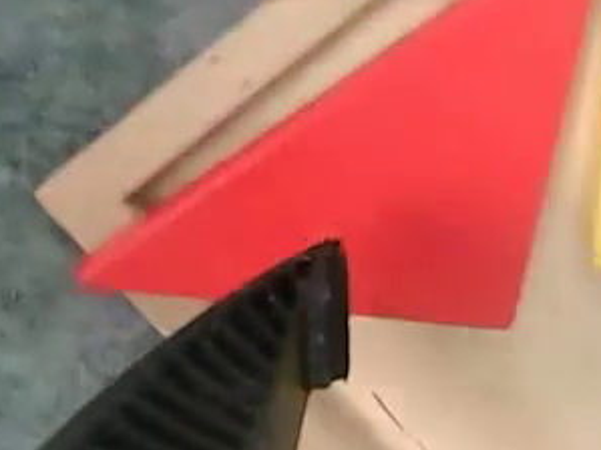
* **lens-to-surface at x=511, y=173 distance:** 15.3 centimeters
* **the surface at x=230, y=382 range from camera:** 10.3 centimeters
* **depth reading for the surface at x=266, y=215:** 15.4 centimeters
